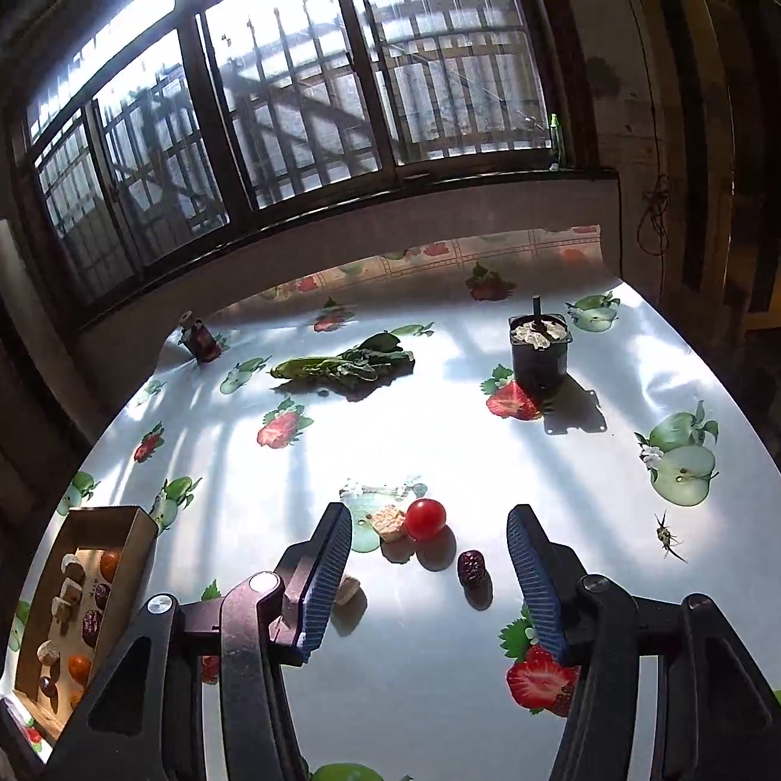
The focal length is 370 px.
the red cherry tomato at (424,516) range from camera = 10 inches.
